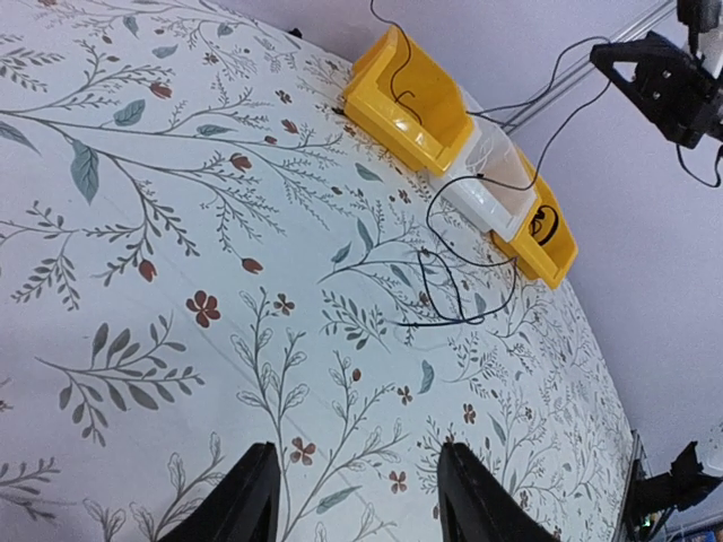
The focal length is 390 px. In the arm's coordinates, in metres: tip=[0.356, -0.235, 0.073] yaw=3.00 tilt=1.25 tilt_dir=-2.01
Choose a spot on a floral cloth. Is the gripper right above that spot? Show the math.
Floral cloth: at (211, 242)
Where the gripper would land: (242, 478)
Gap right in the picture: about -0.037 m
Gap up in the picture: about 0.108 m
Picture right, in the arm's axes = (cos(yaw), sin(yaw)) = (cos(3.00), sin(3.00)) = (-0.990, 0.141)
Picture up, in the arm's axes = (-sin(yaw), cos(yaw)) = (-0.141, -0.990)
Move = gap right * picture right + gap up * picture up = -0.037 * (-0.990, 0.141) + 0.108 * (-0.141, -0.990) = (0.021, -0.112) m
Goal = tip + move = (0.356, -0.235) + (0.021, -0.112) = (0.377, -0.347) m
Distance to move = sqrt(0.021^2 + (-0.112)^2) = 0.114 m
Lined up (within 0.02 m)? 0.114 >= 0.02, so no
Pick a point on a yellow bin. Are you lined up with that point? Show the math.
Yellow bin: at (548, 262)
Where the gripper would land: (242, 478)
Gap right in the picture: about 0.342 m
Gap up in the picture: about 0.274 m
Picture right, in the arm's axes = (cos(yaw), sin(yaw)) = (cos(3.00), sin(3.00)) = (-0.990, 0.141)
Picture up, in the arm's axes = (-sin(yaw), cos(yaw)) = (-0.141, -0.990)
Move = gap right * picture right + gap up * picture up = 0.342 * (-0.990, 0.141) + 0.274 * (-0.141, -0.990) = (-0.377, -0.223) m
Goal = tip + move = (0.356, -0.235) + (-0.377, -0.223) = (-0.021, -0.458) m
Distance to move = sqrt((-0.377)^2 + (-0.223)^2) = 0.438 m
Lined up (within 0.02 m)? 0.438 >= 0.02, so no
